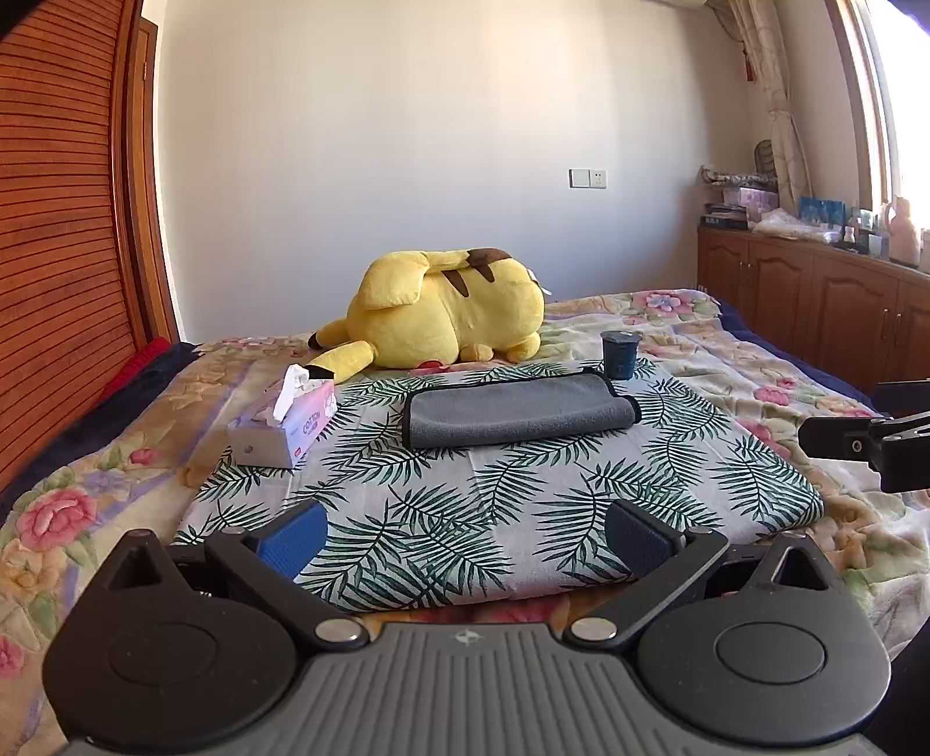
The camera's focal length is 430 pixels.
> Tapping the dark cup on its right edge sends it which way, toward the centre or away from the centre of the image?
toward the centre
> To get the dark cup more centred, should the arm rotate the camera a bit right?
yes
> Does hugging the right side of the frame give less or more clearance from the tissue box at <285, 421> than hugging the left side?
more
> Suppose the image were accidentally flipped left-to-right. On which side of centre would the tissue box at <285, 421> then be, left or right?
right
